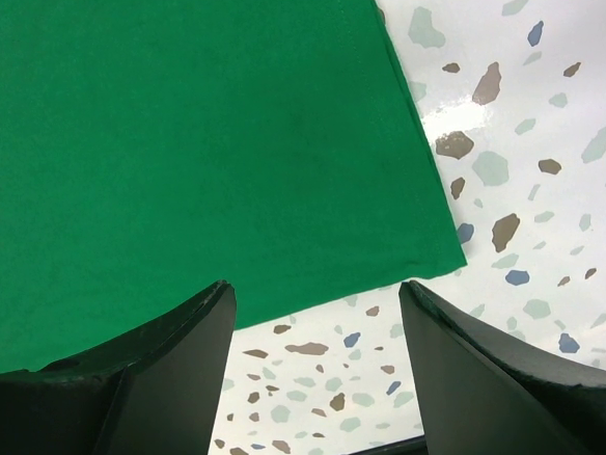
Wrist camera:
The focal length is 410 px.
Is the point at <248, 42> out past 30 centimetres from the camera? No
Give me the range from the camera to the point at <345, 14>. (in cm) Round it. Around 20 centimetres
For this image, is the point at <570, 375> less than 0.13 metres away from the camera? Yes
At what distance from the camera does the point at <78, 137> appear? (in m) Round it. Around 0.24 metres
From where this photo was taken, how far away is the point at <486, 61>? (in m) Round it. Around 0.21 metres
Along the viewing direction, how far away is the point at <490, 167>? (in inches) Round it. Around 9 inches
